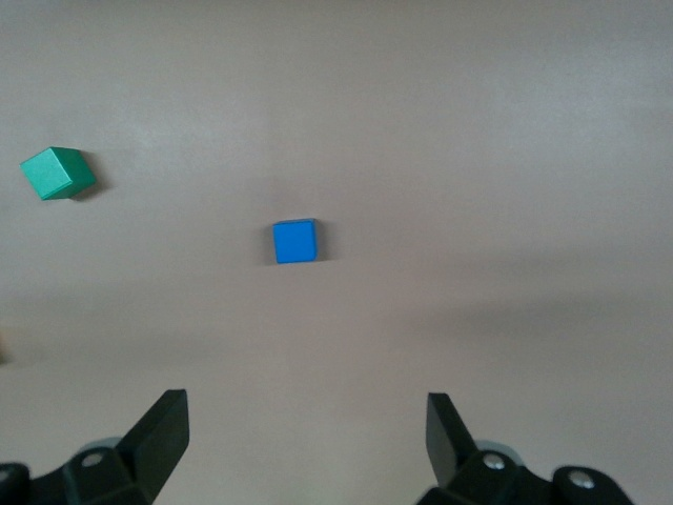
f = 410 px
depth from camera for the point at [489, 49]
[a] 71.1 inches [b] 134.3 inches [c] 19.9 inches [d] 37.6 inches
[c] 19.9 inches
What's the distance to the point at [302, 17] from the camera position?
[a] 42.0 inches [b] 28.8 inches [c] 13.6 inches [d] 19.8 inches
[d] 19.8 inches
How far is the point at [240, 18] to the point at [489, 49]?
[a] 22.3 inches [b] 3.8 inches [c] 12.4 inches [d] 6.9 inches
[c] 12.4 inches
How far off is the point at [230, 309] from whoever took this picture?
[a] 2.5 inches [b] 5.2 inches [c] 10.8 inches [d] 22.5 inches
[d] 22.5 inches
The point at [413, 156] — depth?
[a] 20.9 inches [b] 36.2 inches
[a] 20.9 inches
